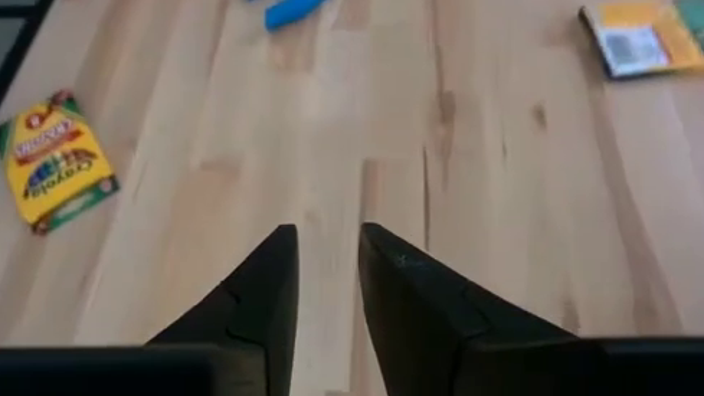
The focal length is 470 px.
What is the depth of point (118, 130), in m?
0.388
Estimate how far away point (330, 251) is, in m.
0.317
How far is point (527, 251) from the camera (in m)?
0.301
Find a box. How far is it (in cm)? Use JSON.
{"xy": [56, 166], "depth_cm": 36.3}
